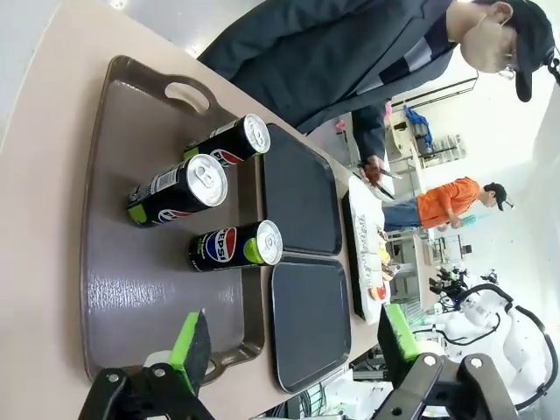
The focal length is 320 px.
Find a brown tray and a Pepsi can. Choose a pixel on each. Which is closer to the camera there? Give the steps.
Brown tray: pixel (141, 288), depth: about 33.4 cm
Pepsi can: pixel (236, 142), depth: about 36.8 cm
Depths: 33.4 < 36.8
Closer: brown tray
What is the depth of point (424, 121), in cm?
319.0
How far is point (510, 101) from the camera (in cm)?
266.9
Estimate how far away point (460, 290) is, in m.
0.958
